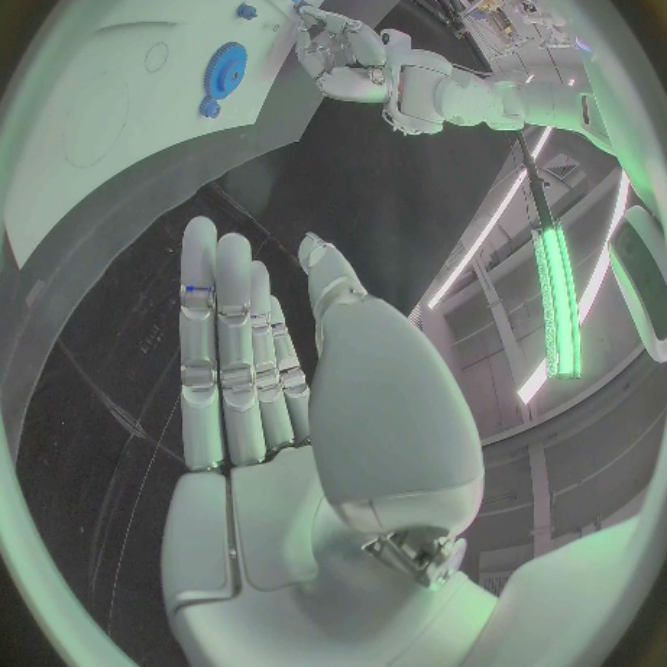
Q: What is the depth value of pixel 463,362? No need to be exact.
A: 235 cm.
Q: What's the 3D distance pixel 498,324 to pixel 174,413? No need to be exact.
A: 282 cm.
Q: From where this photo was taken, how far away is pixel 372,196? No need to be exact.
A: 98 cm.
Q: What's the depth to pixel 324,135? No need to be exact.
A: 76 cm.
Q: Which one is more in the foreground, pixel 174,413 or pixel 306,136?
A: Pixel 174,413.
Q: Depth-wise, which is further back, pixel 420,236 or pixel 498,324?
A: Pixel 498,324.
Q: What distance separates pixel 463,362 from pixel 324,135? No need to be exact.
A: 266 cm.
